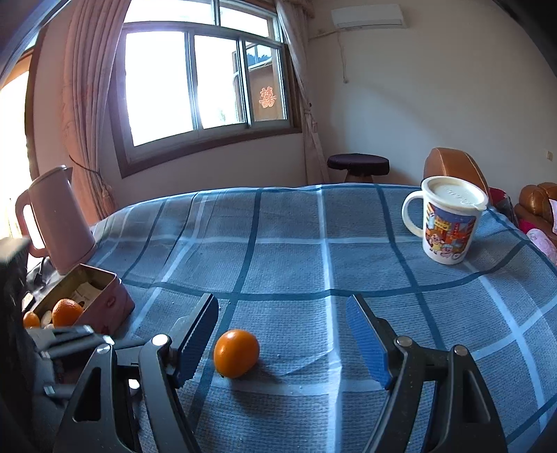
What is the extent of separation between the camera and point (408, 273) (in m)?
0.226

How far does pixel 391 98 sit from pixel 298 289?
91.76 inches

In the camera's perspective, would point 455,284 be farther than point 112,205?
No

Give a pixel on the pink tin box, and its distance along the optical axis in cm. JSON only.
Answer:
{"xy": [104, 303], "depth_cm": 17.2}

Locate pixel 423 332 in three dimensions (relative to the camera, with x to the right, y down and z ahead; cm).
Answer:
(13.3, 8.6, 15.3)

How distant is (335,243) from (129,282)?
315 millimetres

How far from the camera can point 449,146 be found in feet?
4.871

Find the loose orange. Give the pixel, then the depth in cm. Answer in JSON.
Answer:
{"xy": [237, 353], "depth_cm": 13.8}

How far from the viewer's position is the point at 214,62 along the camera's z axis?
1.185 metres

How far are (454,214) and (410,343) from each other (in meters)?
0.198

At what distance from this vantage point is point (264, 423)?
4.24 inches

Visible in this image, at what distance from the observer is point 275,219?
331 mm

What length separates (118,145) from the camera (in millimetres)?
825

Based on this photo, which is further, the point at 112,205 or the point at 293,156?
the point at 293,156

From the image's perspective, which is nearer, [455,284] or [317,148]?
[455,284]

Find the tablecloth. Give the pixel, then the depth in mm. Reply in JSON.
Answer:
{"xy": [313, 251], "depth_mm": 286}

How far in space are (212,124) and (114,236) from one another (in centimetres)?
135.8

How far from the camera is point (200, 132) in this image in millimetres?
1291

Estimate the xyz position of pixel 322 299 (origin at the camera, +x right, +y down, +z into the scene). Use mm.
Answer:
(42, 60, 208)

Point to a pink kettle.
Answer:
[59,220]

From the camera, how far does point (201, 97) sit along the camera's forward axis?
1.226 m
